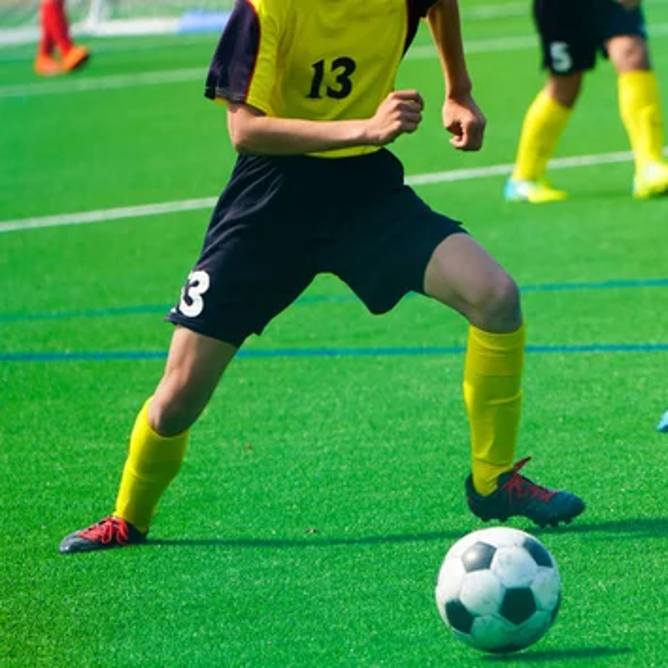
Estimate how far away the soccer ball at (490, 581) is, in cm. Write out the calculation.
Endpoints: (434, 589), (562, 589)
Real size ≈ 29.4 cm
Apparent size = 562 - 434 = 128 px
Focal length ≈ 3800 px
Distance from the camera = focal length × real size / apparent size = 3800 × 29.4 / 128 = 872.8 cm
